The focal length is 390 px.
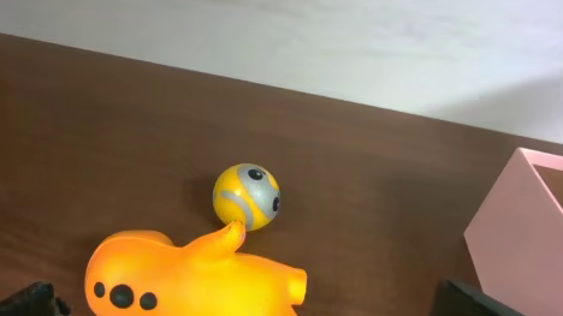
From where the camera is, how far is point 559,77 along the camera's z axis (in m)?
0.567

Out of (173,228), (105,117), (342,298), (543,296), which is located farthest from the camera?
(105,117)

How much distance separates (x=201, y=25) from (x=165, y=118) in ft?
0.599

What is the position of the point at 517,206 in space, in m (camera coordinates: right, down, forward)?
(0.185, 0.038, 0.320)

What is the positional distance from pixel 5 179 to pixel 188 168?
16.9 cm

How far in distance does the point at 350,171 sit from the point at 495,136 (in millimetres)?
279

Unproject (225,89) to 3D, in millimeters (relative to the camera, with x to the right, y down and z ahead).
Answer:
(-83, -101, 575)

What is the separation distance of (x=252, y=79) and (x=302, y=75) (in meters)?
0.080

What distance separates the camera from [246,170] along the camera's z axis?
12.52 inches

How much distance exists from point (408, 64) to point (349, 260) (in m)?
0.352

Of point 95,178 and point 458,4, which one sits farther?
point 458,4

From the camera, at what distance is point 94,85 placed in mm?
517

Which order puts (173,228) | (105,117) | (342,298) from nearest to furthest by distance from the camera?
(342,298), (173,228), (105,117)

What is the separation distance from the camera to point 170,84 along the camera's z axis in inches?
22.04

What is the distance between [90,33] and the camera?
0.603 m

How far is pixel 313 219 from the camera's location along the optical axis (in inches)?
14.54

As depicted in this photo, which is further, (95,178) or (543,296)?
(95,178)

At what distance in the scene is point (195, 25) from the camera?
582 mm

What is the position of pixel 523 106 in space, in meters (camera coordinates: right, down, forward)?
(0.350, -0.075, 0.593)

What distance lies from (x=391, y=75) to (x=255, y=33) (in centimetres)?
20.9

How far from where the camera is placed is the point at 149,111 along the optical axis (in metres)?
0.486

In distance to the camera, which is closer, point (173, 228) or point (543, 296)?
point (543, 296)

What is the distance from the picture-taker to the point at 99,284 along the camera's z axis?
0.213m
